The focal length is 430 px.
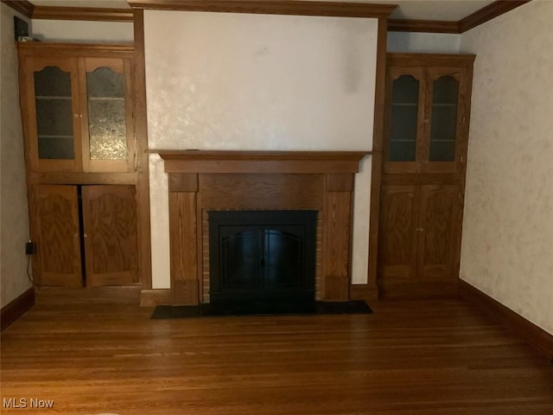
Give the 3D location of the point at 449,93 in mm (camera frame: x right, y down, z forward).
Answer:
(1503, -986, 3750)

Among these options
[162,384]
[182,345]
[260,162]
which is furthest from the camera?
[260,162]

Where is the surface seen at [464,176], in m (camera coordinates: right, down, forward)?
(1.66, -0.27, 3.82)

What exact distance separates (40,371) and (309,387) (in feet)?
5.26

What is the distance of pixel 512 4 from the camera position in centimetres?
310

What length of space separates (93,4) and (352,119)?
2.25 meters

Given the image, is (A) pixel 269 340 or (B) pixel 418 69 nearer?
(A) pixel 269 340

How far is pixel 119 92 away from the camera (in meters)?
3.49

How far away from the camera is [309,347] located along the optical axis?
2902mm

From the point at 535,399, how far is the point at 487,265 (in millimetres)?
1334

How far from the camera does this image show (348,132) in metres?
3.54

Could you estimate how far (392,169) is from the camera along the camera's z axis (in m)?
3.77

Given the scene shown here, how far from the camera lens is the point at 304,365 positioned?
266cm

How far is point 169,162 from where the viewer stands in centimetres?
339

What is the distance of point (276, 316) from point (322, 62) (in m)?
2.04

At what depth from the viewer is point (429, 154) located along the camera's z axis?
378cm

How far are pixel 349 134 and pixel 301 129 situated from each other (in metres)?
0.40

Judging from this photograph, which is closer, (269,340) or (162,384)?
(162,384)

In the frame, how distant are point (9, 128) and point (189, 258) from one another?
1670 mm

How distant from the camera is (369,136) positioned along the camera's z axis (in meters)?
3.56

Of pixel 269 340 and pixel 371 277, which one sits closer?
pixel 269 340

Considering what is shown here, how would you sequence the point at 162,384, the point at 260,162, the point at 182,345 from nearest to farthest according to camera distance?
the point at 162,384, the point at 182,345, the point at 260,162

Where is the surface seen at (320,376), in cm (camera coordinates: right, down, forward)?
(26, 99, 254)
